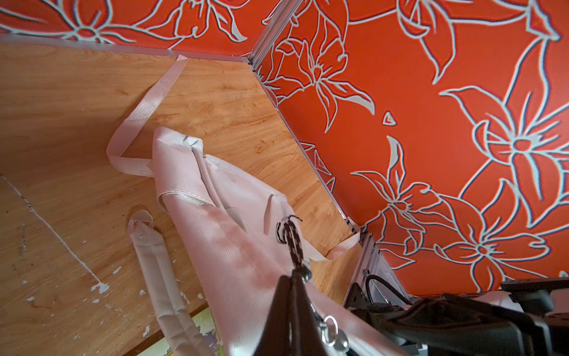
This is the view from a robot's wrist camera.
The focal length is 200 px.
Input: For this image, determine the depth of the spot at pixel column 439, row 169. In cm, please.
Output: Somewhere near 55.3 cm.
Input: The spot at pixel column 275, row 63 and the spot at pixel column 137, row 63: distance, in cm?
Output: Best guess: 43.1 cm.
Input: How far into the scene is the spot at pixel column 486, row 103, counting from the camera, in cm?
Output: 46.2 cm.
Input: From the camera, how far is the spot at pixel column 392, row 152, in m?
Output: Estimated at 0.603 m.
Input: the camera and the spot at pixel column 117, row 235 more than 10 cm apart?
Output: Yep
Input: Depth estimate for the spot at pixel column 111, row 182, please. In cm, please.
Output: Maybe 30.3 cm.
